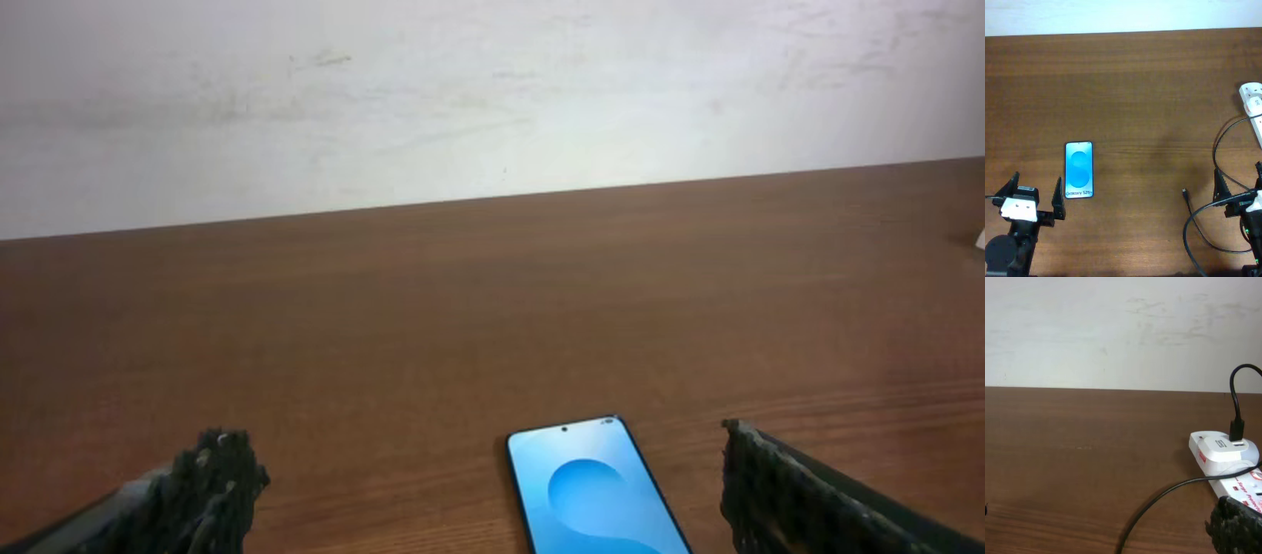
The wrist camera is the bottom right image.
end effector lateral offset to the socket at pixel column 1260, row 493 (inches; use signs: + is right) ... 7
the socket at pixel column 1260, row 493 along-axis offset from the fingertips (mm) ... 153
